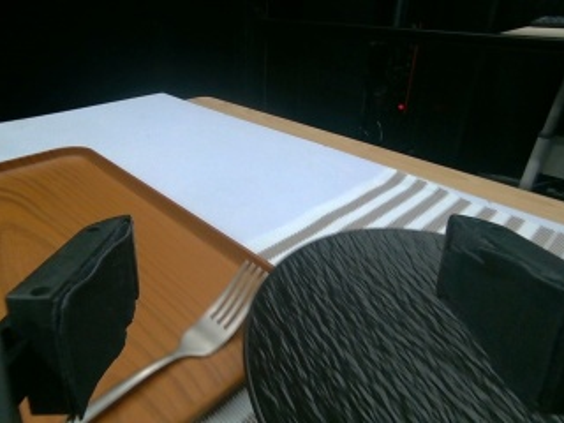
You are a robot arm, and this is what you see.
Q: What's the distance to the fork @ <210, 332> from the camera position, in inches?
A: Approximately 9 inches.
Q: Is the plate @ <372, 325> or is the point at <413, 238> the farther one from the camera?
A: The point at <413, 238>.
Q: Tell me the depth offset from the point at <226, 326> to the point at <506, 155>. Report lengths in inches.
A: Approximately 56 inches.
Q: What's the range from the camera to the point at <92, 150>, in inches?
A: Approximately 17 inches.
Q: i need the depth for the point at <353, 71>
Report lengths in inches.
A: Approximately 71 inches.
